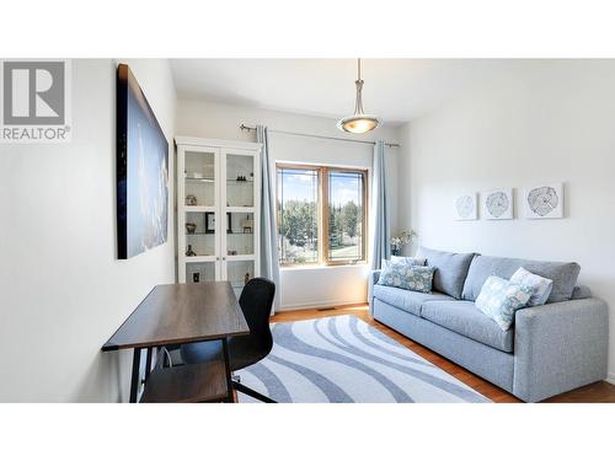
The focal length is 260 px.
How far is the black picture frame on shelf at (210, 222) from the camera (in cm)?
321.9
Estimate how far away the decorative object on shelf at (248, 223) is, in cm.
343.6
